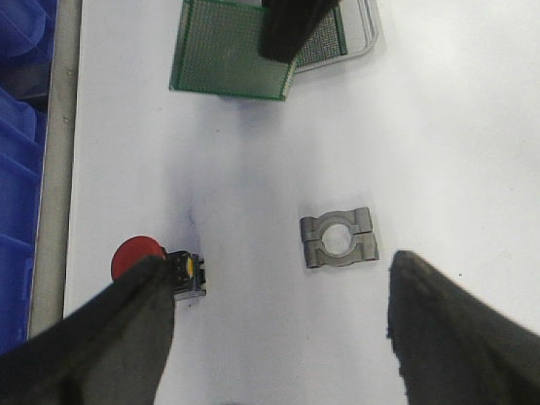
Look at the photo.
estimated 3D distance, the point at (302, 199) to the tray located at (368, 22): 166 mm
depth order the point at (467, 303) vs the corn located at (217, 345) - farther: corn not visible
